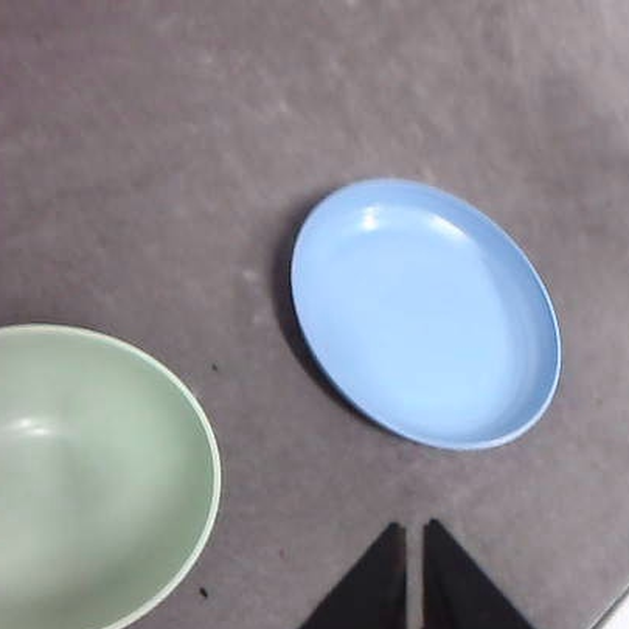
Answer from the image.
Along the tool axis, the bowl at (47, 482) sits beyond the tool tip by 194 mm.
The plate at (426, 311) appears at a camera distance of 486 mm.
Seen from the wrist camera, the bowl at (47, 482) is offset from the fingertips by 177 mm to the left.
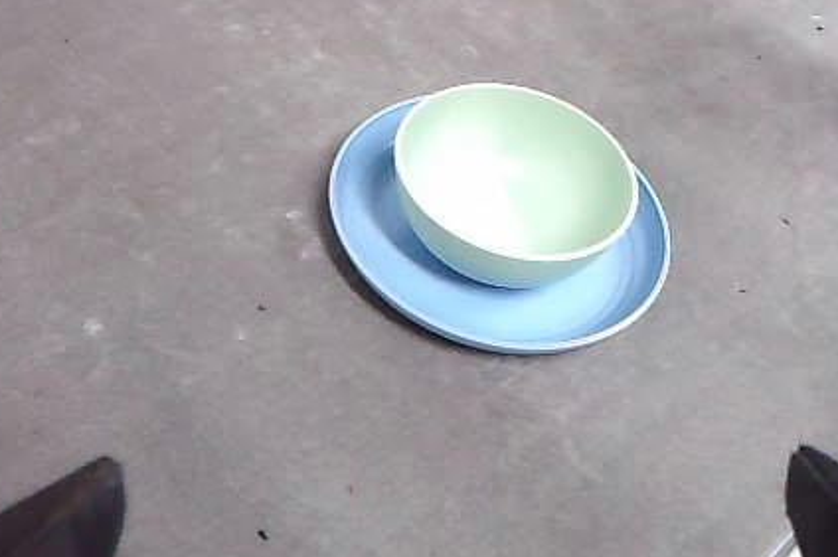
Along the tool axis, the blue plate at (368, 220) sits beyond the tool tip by 379 mm.
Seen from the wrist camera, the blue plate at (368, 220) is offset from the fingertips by 53 mm to the left.
